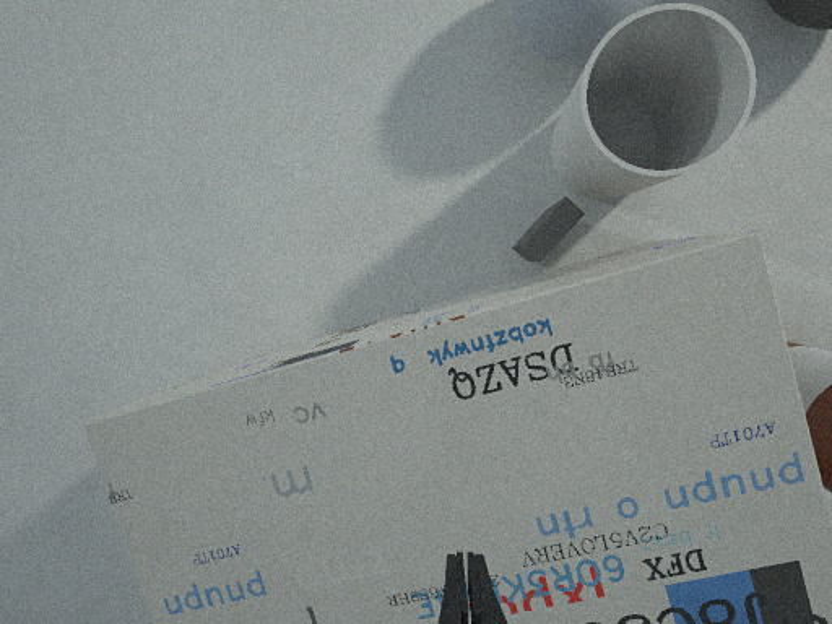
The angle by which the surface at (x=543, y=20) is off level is 63 deg.
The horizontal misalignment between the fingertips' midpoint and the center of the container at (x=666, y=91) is 13.9 cm.
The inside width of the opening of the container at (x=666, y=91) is 4.5 cm.
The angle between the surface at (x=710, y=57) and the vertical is 0 deg.
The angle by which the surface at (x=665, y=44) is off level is 90 deg.
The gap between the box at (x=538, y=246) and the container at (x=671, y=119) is 1.2 cm.
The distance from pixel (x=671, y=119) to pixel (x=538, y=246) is 8.2 cm.
